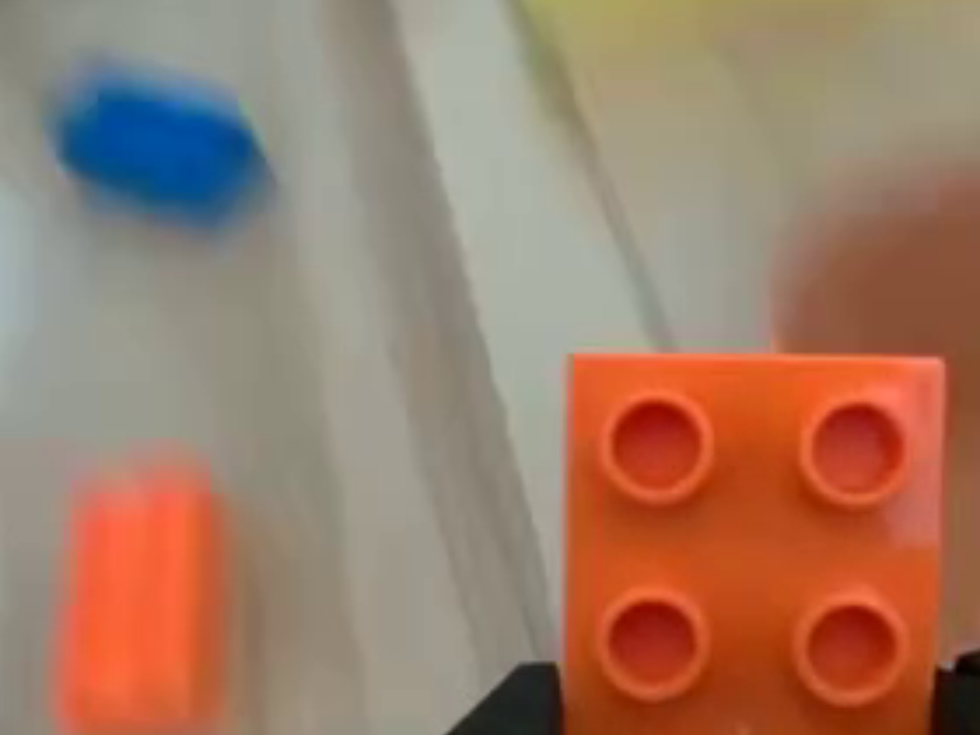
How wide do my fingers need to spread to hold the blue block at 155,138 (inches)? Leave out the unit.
1.6
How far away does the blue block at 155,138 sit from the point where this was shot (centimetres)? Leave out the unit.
35.0
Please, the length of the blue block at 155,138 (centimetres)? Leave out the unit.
6.9
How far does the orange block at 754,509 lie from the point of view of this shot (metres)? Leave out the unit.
0.094
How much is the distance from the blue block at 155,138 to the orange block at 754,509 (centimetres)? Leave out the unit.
31.9
